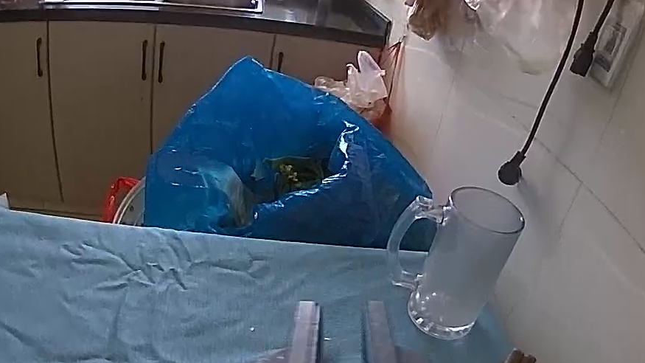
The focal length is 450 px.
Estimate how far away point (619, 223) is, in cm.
46.7
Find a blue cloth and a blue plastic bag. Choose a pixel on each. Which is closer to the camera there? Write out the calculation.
Blue cloth: pixel (51, 330), depth ≈ 35.6 cm
Blue plastic bag: pixel (273, 155), depth ≈ 79.4 cm
Comparison: 35.6 < 79.4
Closer: blue cloth
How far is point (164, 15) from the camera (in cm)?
120.5
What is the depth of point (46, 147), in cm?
134.6
